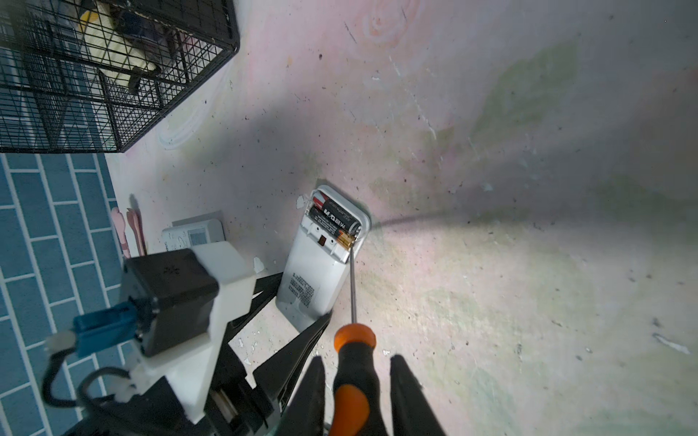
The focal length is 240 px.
Prompt: What's the z-distance of the surface at (394, 240) from the camera? Answer in a sentence.
Response: The camera sees the surface at (394, 240) at a depth of 17 cm.

Prompt: Estimate the real-world distance between the surface at (311, 150) and the surface at (255, 101). Answer in a sentence.
Response: The surface at (255, 101) lies at a distance from the surface at (311, 150) of about 8 cm.

Prompt: Which is at less depth: the surface at (450, 279) or the screwdriver seen at (353, 362)? Answer in a sentence.
Response: Of the surface at (450, 279) and the screwdriver seen at (353, 362), the one in front from the camera's view is the screwdriver seen at (353, 362).

Prompt: Between the surface at (311, 150) and the surface at (349, 105), what's closest to the camera? Answer in a sentence.
Response: Of the surface at (311, 150) and the surface at (349, 105), nearest the camera position is the surface at (349, 105).

Prompt: Which is at less depth: the surface at (203, 272) or the surface at (255, 101)? Answer in a sentence.
Response: The nearer to the camera, of the surface at (203, 272) and the surface at (255, 101), is the surface at (203, 272).

